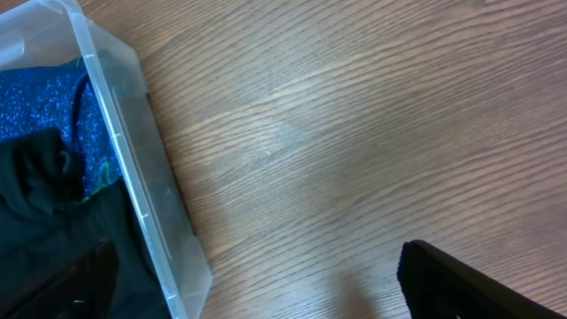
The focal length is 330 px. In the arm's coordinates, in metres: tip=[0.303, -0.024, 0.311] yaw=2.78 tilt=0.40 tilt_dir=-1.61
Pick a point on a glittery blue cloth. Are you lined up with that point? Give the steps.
Glittery blue cloth: pixel (3, 104)
Spot straight below the gripper: (292, 151)
Error right in the picture ≈ -0.301 m
Error up in the picture ≈ 0.055 m
Picture right, in the arm's axes = (cos(yaw), sin(yaw)) = (cos(2.78), sin(2.78)) = (-0.935, 0.354)
Picture up, in the arm's axes = (-sin(yaw), cos(yaw)) = (-0.354, -0.935)
Move = error right × picture right + error up × picture up = -0.301 × (-0.935, 0.354) + 0.055 × (-0.354, -0.935) = (0.262, -0.158) m
New position = tip + move = (0.303, -0.024) + (0.262, -0.158) = (0.565, -0.182) m
Distance to move = √(0.262² + (-0.158)²) = 0.306 m
Lined up (within 0.02 m)? 0.306 ≥ 0.02, so no
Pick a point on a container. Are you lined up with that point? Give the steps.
Container: pixel (41, 34)
Spot straight below the gripper: (292, 151)
Error right in the picture ≈ -0.277 m
Error up in the picture ≈ 0.135 m
Picture right, in the arm's axes = (cos(yaw), sin(yaw)) = (cos(2.78), sin(2.78)) = (-0.935, 0.354)
Picture up, in the arm's axes = (-sin(yaw), cos(yaw)) = (-0.354, -0.935)
Move = error right × picture right + error up × picture up = -0.277 × (-0.935, 0.354) + 0.135 × (-0.354, -0.935) = (0.211, -0.224) m
New position = tip + move = (0.303, -0.024) + (0.211, -0.224) = (0.514, -0.248) m
Distance to move = √(0.211² + (-0.224)²) = 0.308 m
Lined up (within 0.02 m)? 0.308 ≥ 0.02, so no
